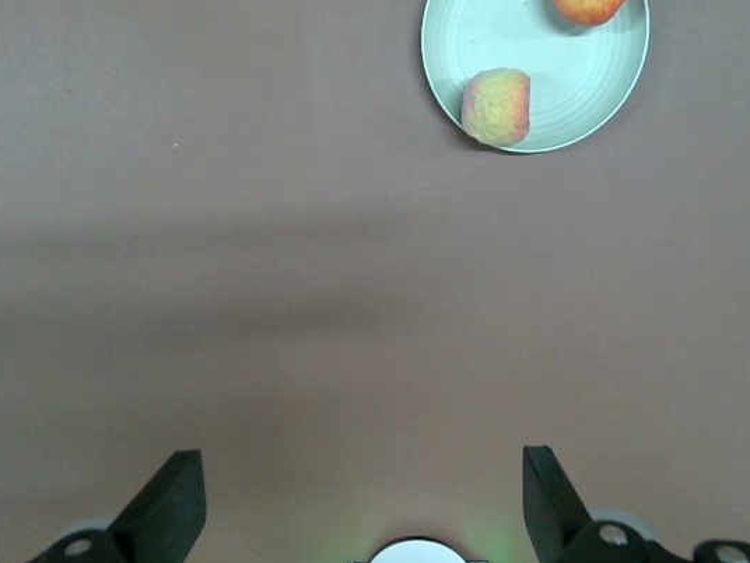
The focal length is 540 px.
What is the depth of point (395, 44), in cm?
56.5
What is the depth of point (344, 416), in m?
0.672
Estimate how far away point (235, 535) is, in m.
0.721
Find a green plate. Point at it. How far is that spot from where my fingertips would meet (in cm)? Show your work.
Where the fingertips would meet: pixel (363, 457), depth ~ 16.4 cm
Green plate: pixel (490, 16), depth ~ 55.2 cm
Forward = object depth - fingertip depth = 55.2 - 16.4 = 38.8 cm
Right of the fingertips ~ 10.4 cm
Down from the fingertips ~ -30.9 cm
Distance = sqrt(forward**2 + right**2 + down**2) = sqrt(38.8**2 + 10.4**2 + (-30.9)**2) = 50.7 cm
